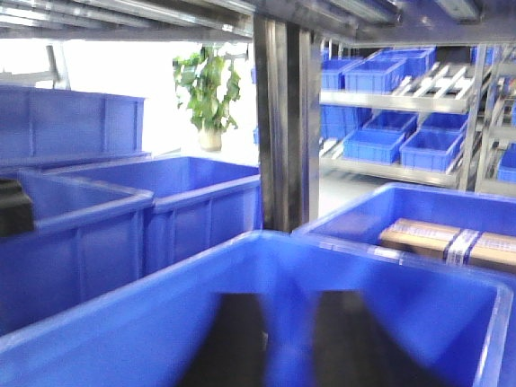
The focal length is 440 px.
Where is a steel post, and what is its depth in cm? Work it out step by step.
Position in the image: (286, 126)
Endpoints: (258, 123), (319, 120)
Size in the image = sqrt((319 - 258)^2 + (123 - 120)^2) = 61 px
Physical size: about 12.1 cm
Depth = focal length * physical size / size in the image = 440 * 12.1 / 61 = 87.3 cm
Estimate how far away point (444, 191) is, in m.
0.90
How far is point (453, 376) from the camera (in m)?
0.49
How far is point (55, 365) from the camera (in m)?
0.34
